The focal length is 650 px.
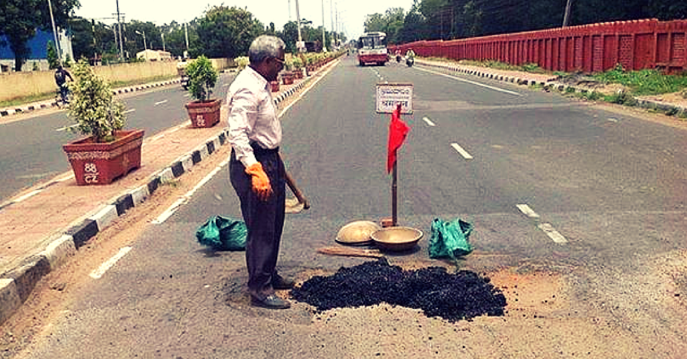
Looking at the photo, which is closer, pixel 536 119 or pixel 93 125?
pixel 93 125

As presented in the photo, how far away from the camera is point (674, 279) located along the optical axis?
180 inches

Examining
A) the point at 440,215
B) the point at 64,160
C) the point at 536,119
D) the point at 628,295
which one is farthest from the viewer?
the point at 536,119

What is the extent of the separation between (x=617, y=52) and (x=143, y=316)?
83.4ft

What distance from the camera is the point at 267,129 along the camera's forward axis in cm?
423

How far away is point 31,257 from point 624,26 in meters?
24.7

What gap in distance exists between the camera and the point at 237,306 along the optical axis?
4352 millimetres

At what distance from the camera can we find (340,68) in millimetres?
55938

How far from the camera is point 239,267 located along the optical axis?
516 centimetres

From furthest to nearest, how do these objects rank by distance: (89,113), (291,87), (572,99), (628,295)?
(291,87)
(572,99)
(89,113)
(628,295)

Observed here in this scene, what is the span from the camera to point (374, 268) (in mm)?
4789

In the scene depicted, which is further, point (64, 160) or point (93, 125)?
point (64, 160)

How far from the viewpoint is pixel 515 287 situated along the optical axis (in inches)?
177

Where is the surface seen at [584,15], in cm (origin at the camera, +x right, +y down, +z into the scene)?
(1822, -1241, 4912)

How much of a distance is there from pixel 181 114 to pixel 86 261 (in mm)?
14367

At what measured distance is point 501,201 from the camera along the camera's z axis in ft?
22.9

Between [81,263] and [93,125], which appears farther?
[93,125]

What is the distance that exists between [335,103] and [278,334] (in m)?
16.9

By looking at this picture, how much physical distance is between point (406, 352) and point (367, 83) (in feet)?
89.0

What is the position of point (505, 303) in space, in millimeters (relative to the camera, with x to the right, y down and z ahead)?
(1045, 803, 4203)

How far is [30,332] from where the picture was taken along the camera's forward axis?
4094 millimetres

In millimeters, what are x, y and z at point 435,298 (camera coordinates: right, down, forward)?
(597, 769, 4203)

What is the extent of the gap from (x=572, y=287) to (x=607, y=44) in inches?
982
